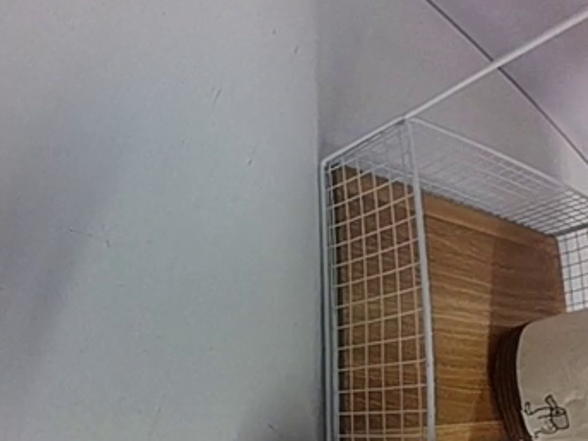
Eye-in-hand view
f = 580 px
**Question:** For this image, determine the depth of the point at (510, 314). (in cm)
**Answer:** Approx. 45.7 cm.

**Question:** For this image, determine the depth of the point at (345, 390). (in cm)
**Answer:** Approx. 33.9 cm.

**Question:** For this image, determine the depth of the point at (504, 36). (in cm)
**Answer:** Approx. 58.8 cm.

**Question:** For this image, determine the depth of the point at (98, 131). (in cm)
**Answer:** Approx. 30.3 cm.

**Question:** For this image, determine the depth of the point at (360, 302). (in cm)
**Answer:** Approx. 35.8 cm.

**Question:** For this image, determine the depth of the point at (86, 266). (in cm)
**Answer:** Approx. 27.8 cm.

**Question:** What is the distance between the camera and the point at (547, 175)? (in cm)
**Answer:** Approx. 58.7 cm.

